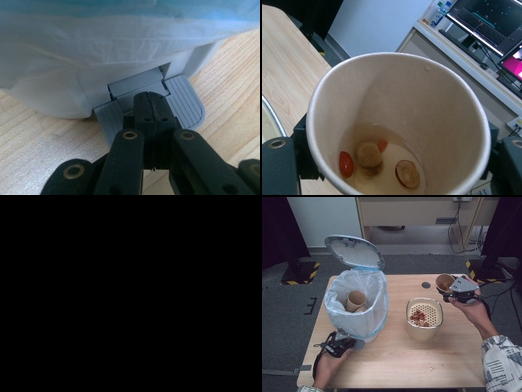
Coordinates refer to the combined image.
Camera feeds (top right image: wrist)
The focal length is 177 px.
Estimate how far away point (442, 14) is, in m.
1.374
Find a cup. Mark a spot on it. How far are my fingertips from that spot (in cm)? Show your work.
Where the fingertips would meet: at (386, 107), depth ~ 11.2 cm
Cup: at (403, 101), depth ~ 11.5 cm
Ahead = object depth - fingertip depth = 11.5 - 11.2 = 0.3 cm
Right of the fingertips ~ 1.2 cm
Down from the fingertips ~ -0.4 cm
Distance = sqrt(ahead**2 + right**2 + down**2) = sqrt(0.3**2 + 1.2**2 + (-0.4)**2) = 1.3 cm
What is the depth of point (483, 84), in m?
1.131
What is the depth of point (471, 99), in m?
0.077
